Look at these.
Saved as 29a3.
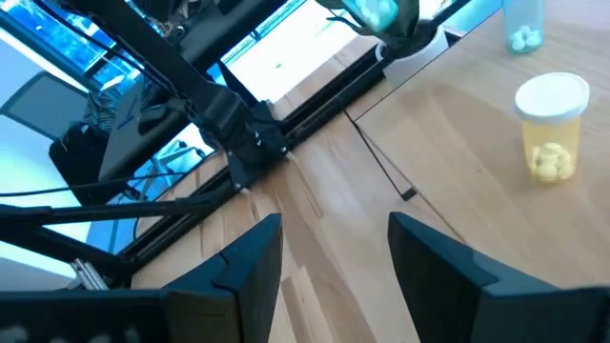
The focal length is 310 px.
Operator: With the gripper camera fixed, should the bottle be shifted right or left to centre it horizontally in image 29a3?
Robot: left
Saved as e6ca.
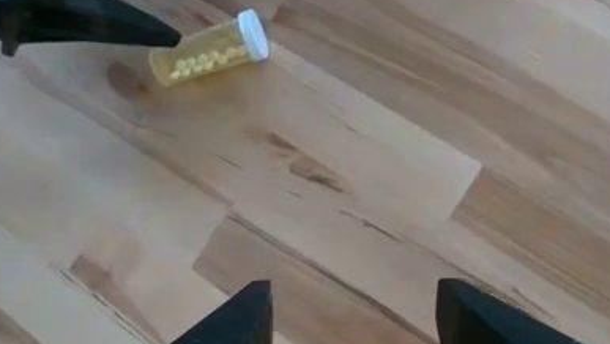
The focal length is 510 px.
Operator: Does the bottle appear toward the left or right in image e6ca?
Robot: left
